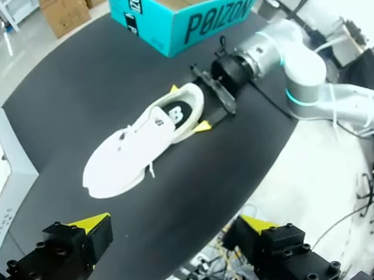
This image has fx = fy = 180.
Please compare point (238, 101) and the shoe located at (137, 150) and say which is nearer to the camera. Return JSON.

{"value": "shoe located at (137, 150)"}

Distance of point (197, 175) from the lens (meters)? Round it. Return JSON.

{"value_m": 0.38}

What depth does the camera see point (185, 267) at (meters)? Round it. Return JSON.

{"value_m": 0.86}

